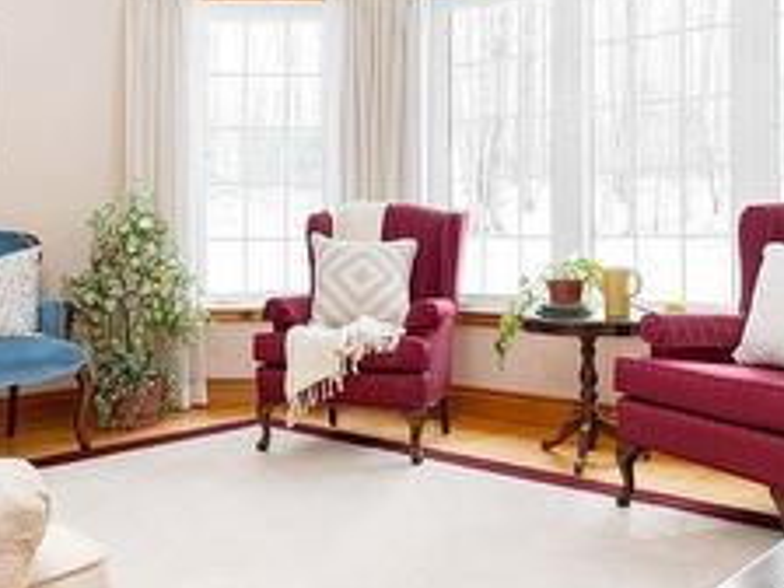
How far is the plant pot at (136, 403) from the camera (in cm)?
456.4
